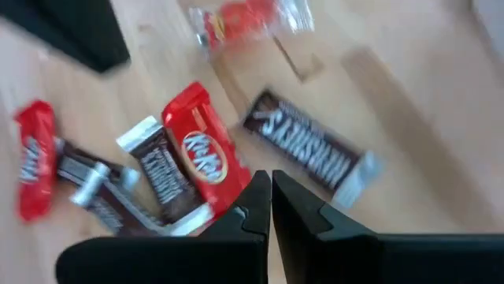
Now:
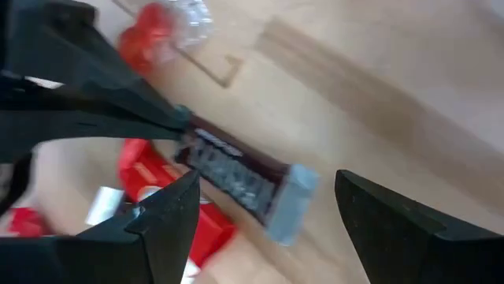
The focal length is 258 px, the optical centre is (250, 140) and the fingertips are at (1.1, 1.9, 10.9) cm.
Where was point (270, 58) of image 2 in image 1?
[352, 78]
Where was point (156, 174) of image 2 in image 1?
[207, 125]
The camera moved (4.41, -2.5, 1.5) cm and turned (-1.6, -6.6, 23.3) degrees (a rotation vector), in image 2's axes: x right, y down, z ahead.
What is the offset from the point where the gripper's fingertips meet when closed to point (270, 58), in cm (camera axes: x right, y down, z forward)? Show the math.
Same point in image 1: (352, 78)
Lens distortion: small
Without the rotation = (352, 78) rotated by (1.6, 6.6, -23.3) degrees = (351, 24)
Shift in x = 351 − 270 = 81 px
Pixels from centre = 351 − 250 = 101 px
Depth = (focal length × move right − pixels from centre × move ahead) ÷ shift = (258 × 4.41 − 101 × 1.5) ÷ 81 = (1137.78 − 151.5) ÷ 81 = 986.28 ÷ 81 = 12.2 cm
Right of the camera = (x − centre x) × depth ÷ focal length = (270 − 250) × 12.2 ÷ 258 = 0.9 cm
Down from the camera = (y − centre y) × depth ÷ focal length = (58 − 140) × 12.2 ÷ 258 = -3.9 cm
Offset = (right, down, depth) − fingertips = (0.9, -3.9, 12.2) − (1.1, 1.9, 10.9) = (-0.2, -5.8, 1.3) cm
Is that point where the fingertips would close? no
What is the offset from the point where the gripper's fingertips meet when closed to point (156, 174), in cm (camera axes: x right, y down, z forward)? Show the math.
Same point in image 1: (207, 125)
Lens distortion: small
Without the rotation = (207, 125) rotated by (1.6, 6.6, -23.3) degrees = (232, 130)
Shift in x = 232 − 156 = 76 px
Pixels from centre = 232 − 250 = -18 px
Depth = (focal length × move right − pixels from centre × move ahead) ÷ shift = (258 × 4.41 − (-18) × 1.5) ÷ 76 = (1137.78 − (-27)) ÷ 76 = 1164.78 ÷ 76 = 15.3 cm
Right of the camera = (x − centre x) × depth ÷ focal length = (156 − 250) × 15.3 ÷ 258 = -5.6 cm
Down from the camera = (y − centre y) × depth ÷ focal length = (174 − 140) × 15.3 ÷ 258 = 2.0 cm
Offset = (right, down, depth) − fingertips = (-5.6, 2.0, 15.3) − (1.1, 1.9, 10.9) = (-6.7, 0.1, 4.4) cm
Is that point where the fingertips would close? no
